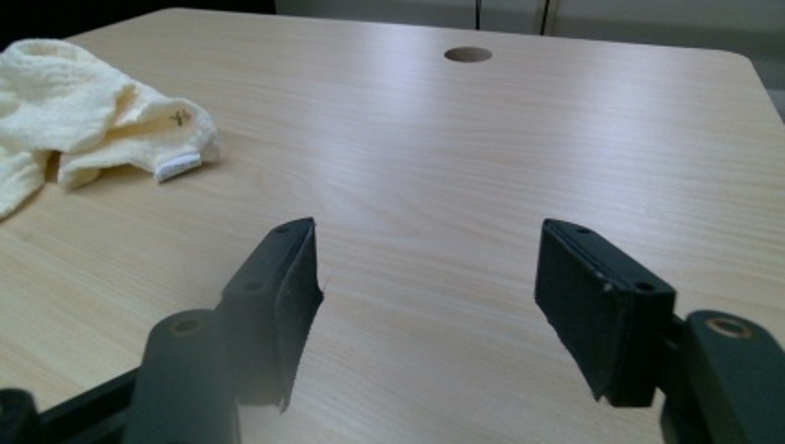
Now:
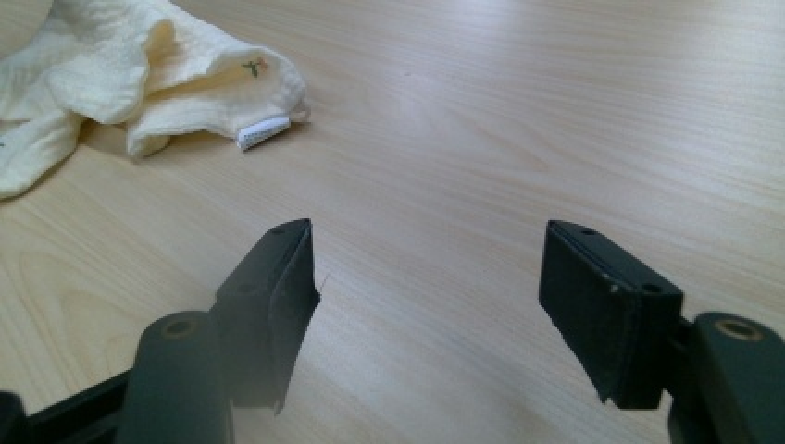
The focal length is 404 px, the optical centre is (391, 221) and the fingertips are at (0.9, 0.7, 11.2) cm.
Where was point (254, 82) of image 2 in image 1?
[177, 129]
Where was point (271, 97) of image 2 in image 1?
[188, 139]
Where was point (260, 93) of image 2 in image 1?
[180, 137]
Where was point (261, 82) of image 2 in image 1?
[183, 129]
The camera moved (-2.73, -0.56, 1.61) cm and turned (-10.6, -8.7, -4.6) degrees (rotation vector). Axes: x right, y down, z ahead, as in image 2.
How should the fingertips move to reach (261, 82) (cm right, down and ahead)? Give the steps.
Match in image 1: (183, 129)
Lens distortion: too large to triangulate
Estimated depth: about 22.7 cm
Right of the camera = (x - centre x) * depth / focal length = (261 - 391) * 22.7 / 404 = -7.3 cm
Down from the camera = (y - centre y) * depth / focal length = (82 - 221) * 22.7 / 404 = -7.8 cm
From the fingertips = (right, down, depth) - fingertips = (-7.3, -7.8, 22.7) - (0.9, 0.7, 11.2) = (-8.2, -8.5, 11.5) cm
Would the fingertips close on that exact spot? no
